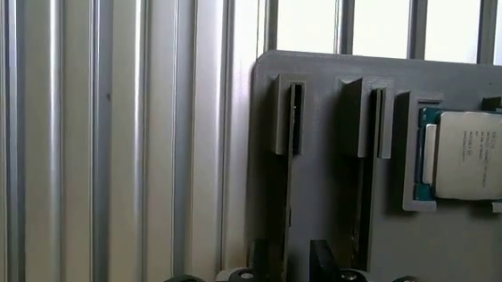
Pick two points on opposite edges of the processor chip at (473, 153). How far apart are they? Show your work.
Actual span ≈ 4.2 cm
Opposite edges: (470, 199), (476, 112)
Apparent span = √((476 − 470)² + (199 − 112)²) = 87 px
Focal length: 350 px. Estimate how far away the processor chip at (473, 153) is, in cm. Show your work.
Distance = focal length × actual span ÷ apparent span = 350 × 4.2 ÷ 87 = 16.9 cm
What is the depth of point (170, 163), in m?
0.178
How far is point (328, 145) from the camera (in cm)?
17.8
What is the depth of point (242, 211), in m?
0.181
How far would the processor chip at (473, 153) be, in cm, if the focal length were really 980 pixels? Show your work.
Distance = focal length × actual span ÷ apparent span = 980 × 4.2 ÷ 87 = 47.3 cm
